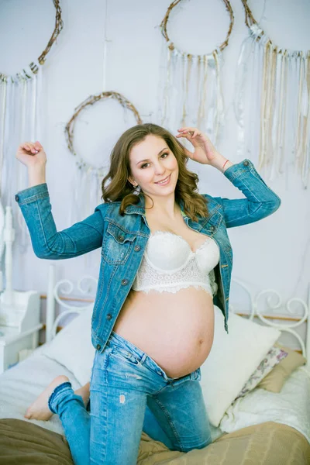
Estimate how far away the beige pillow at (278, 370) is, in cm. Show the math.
Edges: (295, 350), (270, 391)
Real size ≈ 23.9 cm
Size in pixels = sqrt((295 - 270)^2 + (391 - 350)^2) = 48 px
Focal length ≈ 450 px
Depth = focal length * real size / size in pixels = 450 * 23.9 / 48 = 224.1 cm
